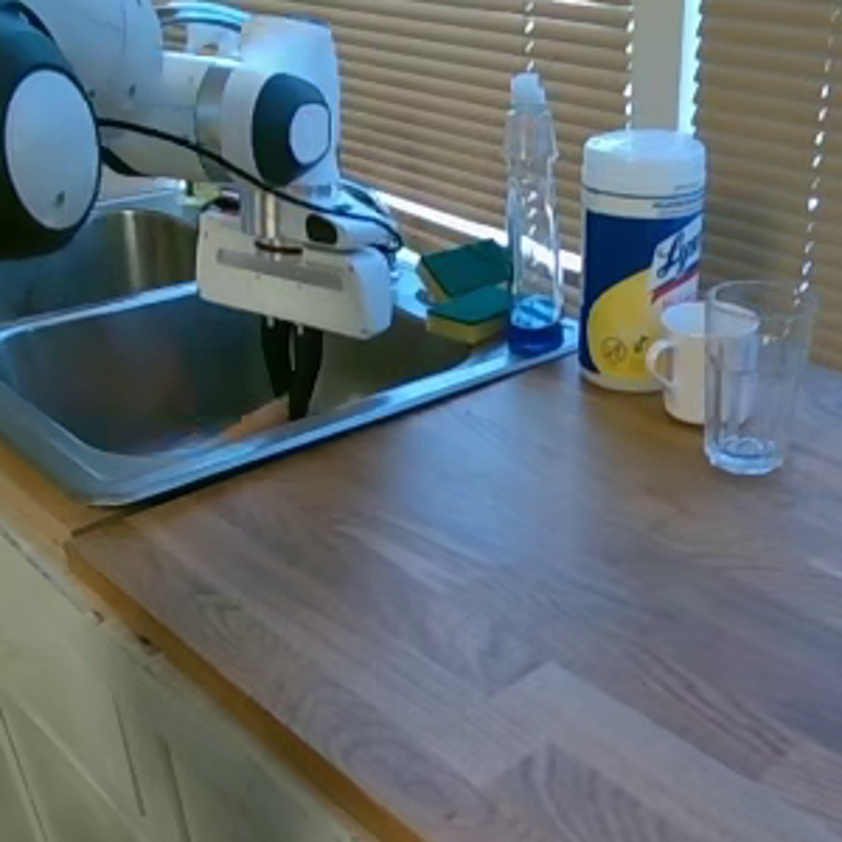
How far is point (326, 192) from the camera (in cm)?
94.9
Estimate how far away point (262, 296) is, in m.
1.008
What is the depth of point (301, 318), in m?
0.997
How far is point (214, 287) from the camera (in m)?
1.031
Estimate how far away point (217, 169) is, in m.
0.845
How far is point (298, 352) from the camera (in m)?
1.022
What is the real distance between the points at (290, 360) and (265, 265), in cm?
8.8
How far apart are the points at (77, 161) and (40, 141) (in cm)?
2.1
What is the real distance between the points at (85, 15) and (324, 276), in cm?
40.5
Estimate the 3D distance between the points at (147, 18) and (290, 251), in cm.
34.6
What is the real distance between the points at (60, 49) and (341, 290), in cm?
47.2
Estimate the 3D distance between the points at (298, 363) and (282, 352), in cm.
2.1
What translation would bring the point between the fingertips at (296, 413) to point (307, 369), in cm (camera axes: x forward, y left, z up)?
-3.1, -1.8, 3.8
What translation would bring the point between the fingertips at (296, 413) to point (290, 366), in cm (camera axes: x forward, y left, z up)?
-3.4, -0.3, 4.0
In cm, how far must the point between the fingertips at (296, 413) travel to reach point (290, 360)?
5.9
